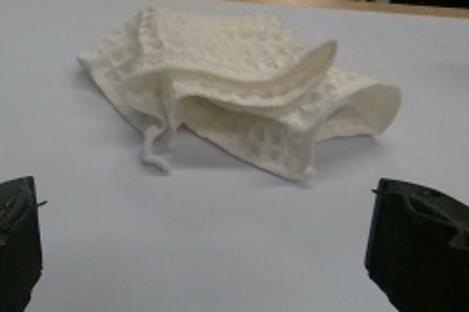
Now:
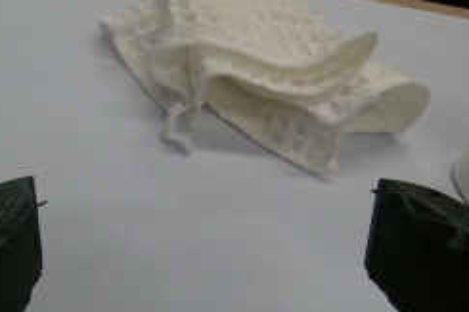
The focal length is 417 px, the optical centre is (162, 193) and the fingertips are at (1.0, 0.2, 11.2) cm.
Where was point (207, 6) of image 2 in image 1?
[175, 33]
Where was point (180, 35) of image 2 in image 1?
[149, 62]
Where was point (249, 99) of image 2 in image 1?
[225, 116]
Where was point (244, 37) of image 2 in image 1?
[211, 58]
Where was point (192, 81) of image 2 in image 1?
[164, 104]
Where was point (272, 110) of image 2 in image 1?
[248, 123]
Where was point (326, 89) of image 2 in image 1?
[293, 98]
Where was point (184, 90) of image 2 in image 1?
[159, 114]
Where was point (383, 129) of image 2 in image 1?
[362, 131]
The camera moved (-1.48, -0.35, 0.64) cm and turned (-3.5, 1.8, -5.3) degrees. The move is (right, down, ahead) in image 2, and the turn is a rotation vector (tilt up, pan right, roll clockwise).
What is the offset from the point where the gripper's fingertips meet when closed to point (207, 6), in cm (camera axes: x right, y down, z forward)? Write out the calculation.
Same point in image 1: (175, 33)
Lens distortion: small
Corrected for the turn = (175, 33) rotated by (3.5, -1.8, 5.3) degrees = (178, 5)
Parallax in x = 178 - 207 = -29 px
Pixels from centre = 178 - 162 = 16 px
Depth = (focal length * move right - pixels from centre * move ahead) / parallax = (417 * (-1.48) - 16 * 0.64) / (-29) = (-617.16 - 10.24) / (-29) = -627.4 / (-29) = 21.6 cm
Right of the camera = (x - centre x) * depth / focal length = (207 - 162) * 21.6 / 417 = 2.3 cm
Down from the camera = (y - centre y) * depth / focal length = (6 - 193) * 21.6 / 417 = -9.7 cm
From the fingertips = (right, down, depth) - fingertips = (2.3, -9.7, 21.6) - (1.0, 0.2, 11.2) = (1.3, -9.9, 10.4) cm
Would closing now pinch that exact spot? no
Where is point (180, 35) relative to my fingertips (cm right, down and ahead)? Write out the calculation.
Same point in image 1: (149, 62)
Lens distortion: small
Corrected for the turn = (149, 62) rotated by (3.5, -1.8, 5.3) degrees = (149, 32)
Parallax in x = 149 - 180 = -31 px
Pixels from centre = 149 - 162 = -13 px
Depth = (focal length * move right - pixels from centre * move ahead) / parallax = (417 * (-1.48) - (-13) * 0.64) / (-31) = (-617.16 - (-8.32)) / (-31) = -608.84 / (-31) = 19.6 cm
Right of the camera = (x - centre x) * depth / focal length = (180 - 162) * 19.6 / 417 = 0.8 cm
Down from the camera = (y - centre y) * depth / focal length = (35 - 193) * 19.6 / 417 = -7.4 cm
From the fingertips = (right, down, depth) - fingertips = (0.8, -7.4, 19.6) - (1.0, 0.2, 11.2) = (-0.2, -7.6, 8.4) cm
Would closing now pinch that exact spot? no
